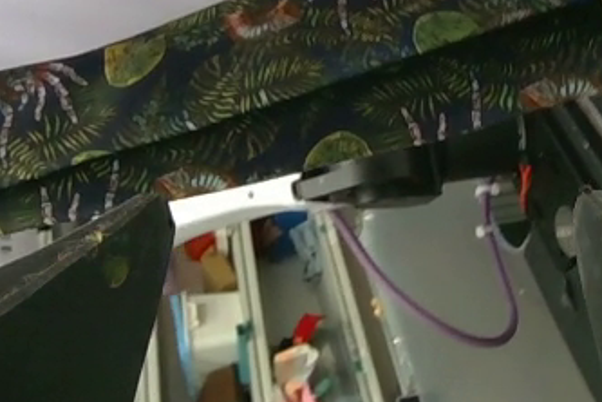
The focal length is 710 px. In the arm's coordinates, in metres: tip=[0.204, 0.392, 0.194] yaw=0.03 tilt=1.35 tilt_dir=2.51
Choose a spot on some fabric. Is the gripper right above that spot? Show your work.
Fabric: at (62, 142)
Going straight down, the gripper lands: right of the picture
Gap right in the picture ~ -0.040 m
Gap up in the picture ~ 0.008 m
Picture right, in the arm's axes = (cos(yaw), sin(yaw)) = (cos(0.03), sin(0.03)) = (1.000, 0.030)
Picture up, in the arm's axes = (-sin(yaw), cos(yaw)) = (-0.030, 1.000)
Move = gap right * picture right + gap up * picture up = -0.040 * (1.000, 0.030) + 0.008 * (-0.030, 1.000) = (-0.040, 0.007) m
New position = tip + move = (0.204, 0.392) + (-0.040, 0.007) = (0.164, 0.399) m
Distance to move = sqrt((-0.040)**2 + 0.007**2) = 0.041 m
Lined up (within 0.02 m)? 0.041 >= 0.02, so no
